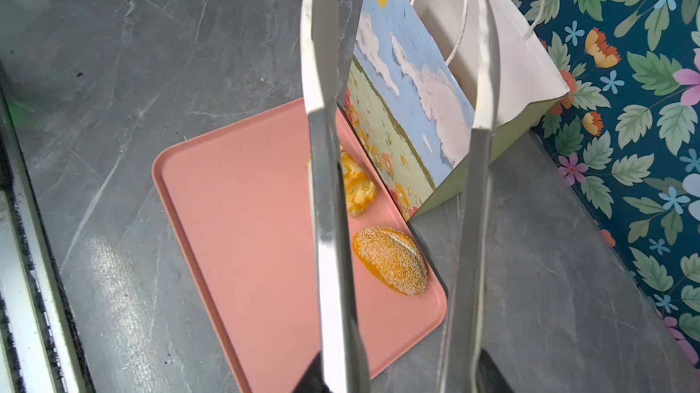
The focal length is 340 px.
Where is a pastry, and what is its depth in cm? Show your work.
Position in the image: (385, 248)
Edge pixels: (363, 228), (425, 289)
Apparent span = sqrt((425 - 363)^2 + (289 - 228)^2) = 87 px
Real span: about 11.4 cm
Distance from the camera = focal length * real span / apparent span = 340 * 11.4 / 87 = 44.6 cm
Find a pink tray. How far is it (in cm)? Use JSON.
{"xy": [229, 178], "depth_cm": 47.4}
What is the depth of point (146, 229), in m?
0.43
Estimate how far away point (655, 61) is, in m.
0.46
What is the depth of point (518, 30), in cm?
32.8
